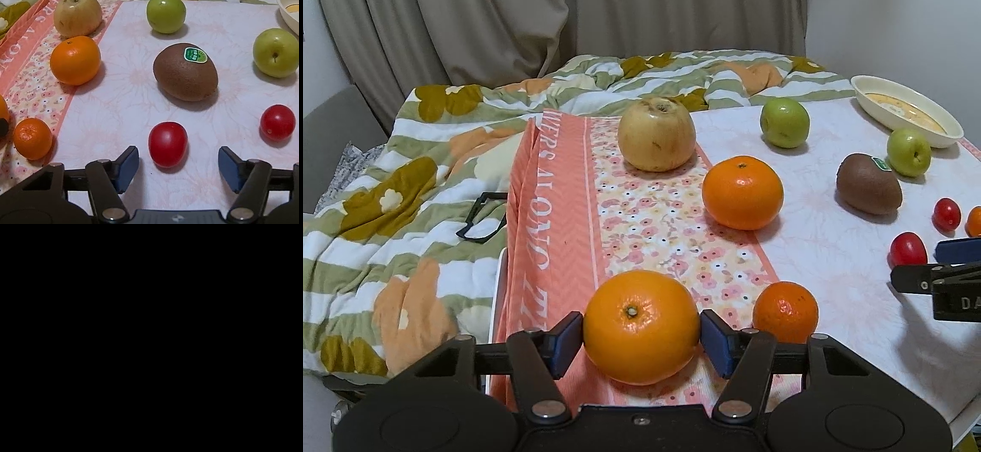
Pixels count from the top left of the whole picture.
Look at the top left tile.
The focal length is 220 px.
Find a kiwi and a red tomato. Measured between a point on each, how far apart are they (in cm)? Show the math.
Kiwi: pixel (186, 75), depth ≈ 18.4 cm
Red tomato: pixel (168, 144), depth ≈ 15.4 cm
Offset in the image plane ≈ 5.4 cm
Depth offset = 18.4 - 15.4 = 3.0 cm
Distance = √(offset in the image plane² + depth offset²) = √(5.4² + 3.0²) = 6.2 cm
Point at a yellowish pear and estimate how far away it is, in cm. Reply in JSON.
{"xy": [78, 14], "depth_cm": 25.5}
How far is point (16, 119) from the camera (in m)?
0.20
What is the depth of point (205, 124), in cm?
19.1
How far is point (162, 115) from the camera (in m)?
0.20
